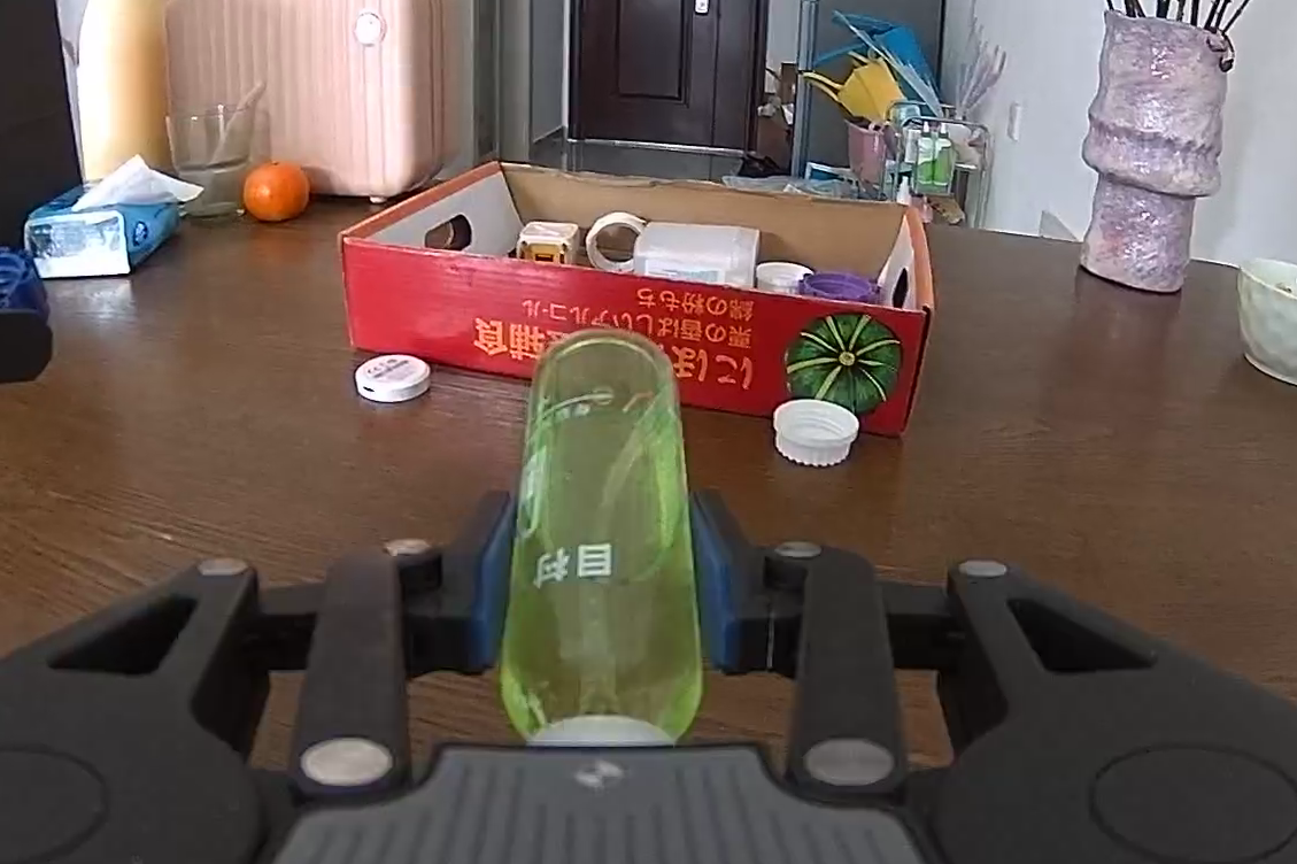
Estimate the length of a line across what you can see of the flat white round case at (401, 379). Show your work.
Real size: about 4.1 cm
Endpoints: (354, 379), (430, 379)
Apparent size = 430 - 354 = 76 px
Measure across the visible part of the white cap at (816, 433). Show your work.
Real size: about 4.1 cm
Endpoints: (773, 433), (858, 433)
Apparent size = 858 - 773 = 85 px
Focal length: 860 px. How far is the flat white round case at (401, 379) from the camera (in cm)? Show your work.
Depth = focal length * real size / apparent size = 860 * 4.1 / 76 = 46.4 cm
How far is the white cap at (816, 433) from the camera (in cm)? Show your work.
Depth = focal length * real size / apparent size = 860 * 4.1 / 85 = 41.5 cm
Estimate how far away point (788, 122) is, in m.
4.14
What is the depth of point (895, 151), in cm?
221.4
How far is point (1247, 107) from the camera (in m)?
0.74
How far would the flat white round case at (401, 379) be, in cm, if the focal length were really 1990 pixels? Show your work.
Depth = focal length * real size / apparent size = 1990 * 4.1 / 76 = 107.4 cm
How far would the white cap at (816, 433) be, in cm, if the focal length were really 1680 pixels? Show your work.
Depth = focal length * real size / apparent size = 1680 * 4.1 / 85 = 81.0 cm
